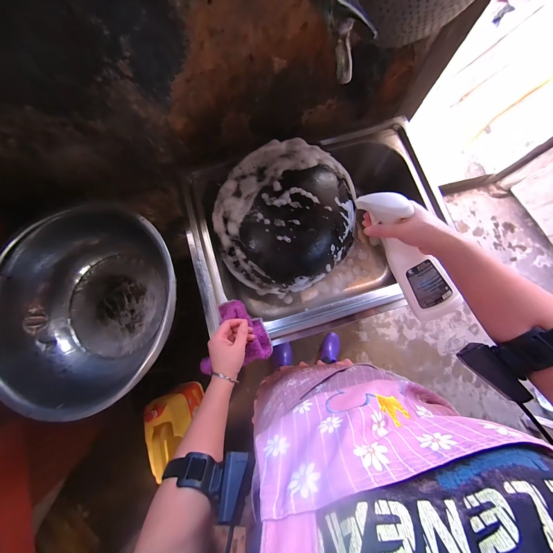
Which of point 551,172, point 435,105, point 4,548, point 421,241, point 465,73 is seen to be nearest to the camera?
point 421,241

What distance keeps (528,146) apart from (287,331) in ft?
5.176

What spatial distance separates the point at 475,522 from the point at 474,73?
7.776ft

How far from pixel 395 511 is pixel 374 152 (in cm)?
68.5

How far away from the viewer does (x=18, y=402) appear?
41.9cm

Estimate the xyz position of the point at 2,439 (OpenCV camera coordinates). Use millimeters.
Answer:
(-512, 305, 439)

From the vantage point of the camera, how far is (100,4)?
30.4 centimetres

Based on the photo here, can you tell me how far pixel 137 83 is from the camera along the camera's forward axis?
1.323ft

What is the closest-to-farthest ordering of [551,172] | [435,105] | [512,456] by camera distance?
[512,456] → [551,172] → [435,105]

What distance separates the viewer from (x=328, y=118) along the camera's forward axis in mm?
589

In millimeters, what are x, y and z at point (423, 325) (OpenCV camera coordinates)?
(789, 266, 1264)

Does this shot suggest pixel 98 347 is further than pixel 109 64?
Yes

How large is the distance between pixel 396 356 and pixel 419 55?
3.935 ft

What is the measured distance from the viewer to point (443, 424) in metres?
0.206

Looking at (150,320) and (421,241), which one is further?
(150,320)

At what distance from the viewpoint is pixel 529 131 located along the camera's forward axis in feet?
3.895

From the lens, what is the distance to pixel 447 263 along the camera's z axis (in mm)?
320

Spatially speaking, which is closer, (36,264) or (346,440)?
(346,440)

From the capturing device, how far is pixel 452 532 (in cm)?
13.7

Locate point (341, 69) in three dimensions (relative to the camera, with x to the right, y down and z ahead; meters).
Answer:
(0.083, -0.264, 0.300)

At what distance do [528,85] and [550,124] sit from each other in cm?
34.1

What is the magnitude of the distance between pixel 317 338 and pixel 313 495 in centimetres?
113.1

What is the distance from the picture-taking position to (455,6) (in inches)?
13.81
